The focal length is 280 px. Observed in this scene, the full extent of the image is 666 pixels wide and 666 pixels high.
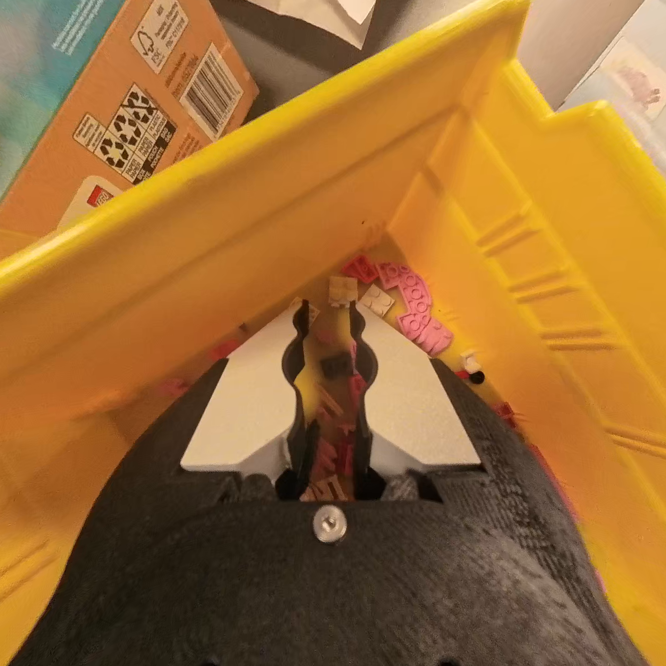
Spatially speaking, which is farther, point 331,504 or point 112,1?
point 112,1

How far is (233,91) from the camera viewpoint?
5.66 inches

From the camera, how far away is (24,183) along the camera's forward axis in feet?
0.305

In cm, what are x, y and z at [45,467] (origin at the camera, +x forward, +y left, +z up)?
(10.6, 10.9, -5.1)

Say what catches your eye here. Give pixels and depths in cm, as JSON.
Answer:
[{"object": "tan brick", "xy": [341, 290], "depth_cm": 15.9}, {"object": "yellow bin", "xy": [252, 202], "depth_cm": 7.5}]

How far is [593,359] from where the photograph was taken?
0.103 metres

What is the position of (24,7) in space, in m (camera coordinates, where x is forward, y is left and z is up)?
(0.095, 0.105, 0.111)

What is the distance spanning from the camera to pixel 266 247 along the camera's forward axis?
9.9 cm

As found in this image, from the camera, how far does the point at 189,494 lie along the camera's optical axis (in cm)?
5.8

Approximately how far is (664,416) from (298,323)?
0.132 meters

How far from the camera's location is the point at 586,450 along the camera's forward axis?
13.0 cm

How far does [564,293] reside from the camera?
0.098 metres

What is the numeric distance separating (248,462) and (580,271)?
11.4cm

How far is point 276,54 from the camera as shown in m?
0.170

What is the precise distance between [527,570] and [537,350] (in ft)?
0.338

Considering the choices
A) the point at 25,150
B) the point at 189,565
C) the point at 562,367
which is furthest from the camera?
the point at 562,367

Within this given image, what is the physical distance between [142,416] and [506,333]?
19.0 cm
